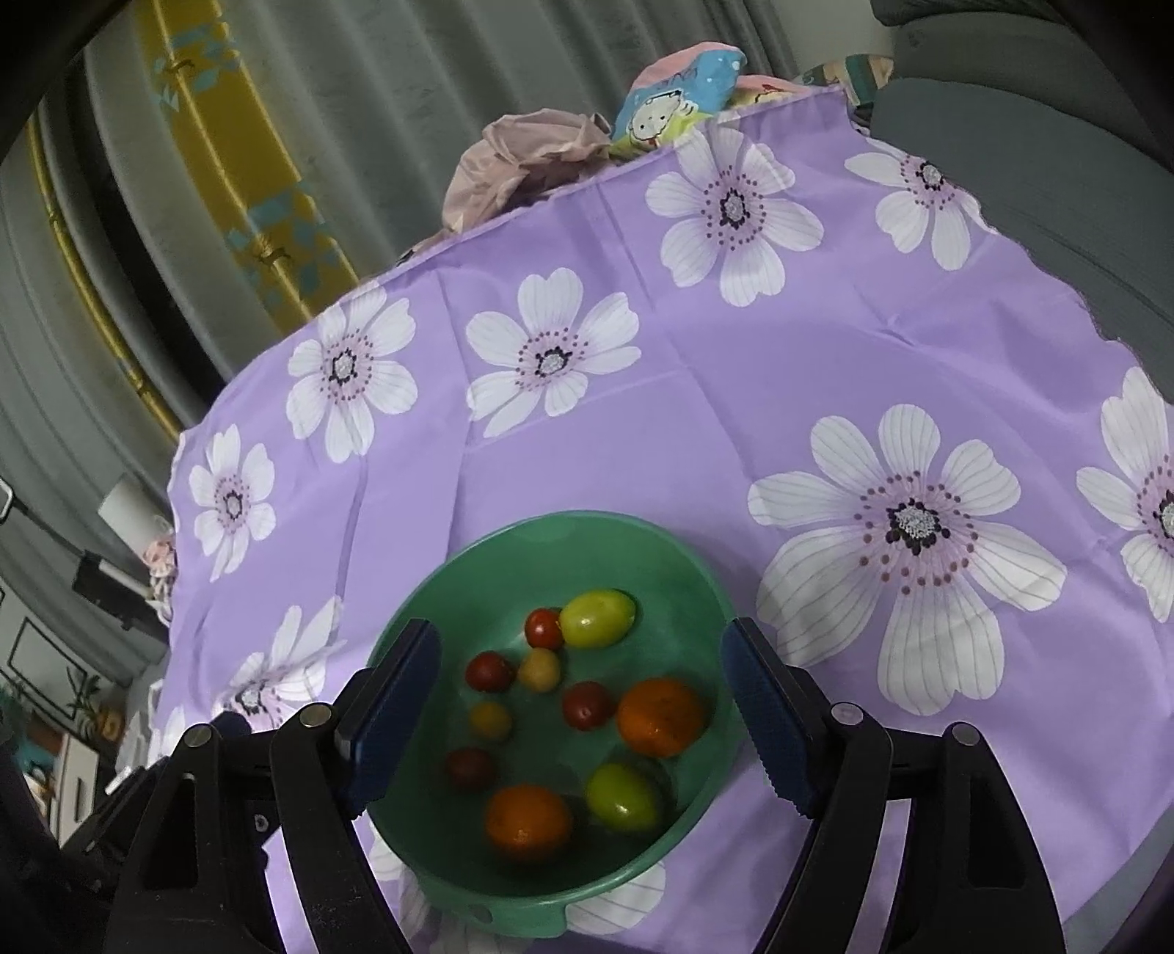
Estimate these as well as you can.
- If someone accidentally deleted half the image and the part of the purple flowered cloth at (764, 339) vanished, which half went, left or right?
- Right
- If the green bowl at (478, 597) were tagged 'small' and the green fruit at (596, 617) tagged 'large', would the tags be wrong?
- Yes
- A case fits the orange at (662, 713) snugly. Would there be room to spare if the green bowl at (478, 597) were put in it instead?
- No
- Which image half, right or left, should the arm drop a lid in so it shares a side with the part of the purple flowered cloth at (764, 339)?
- Right
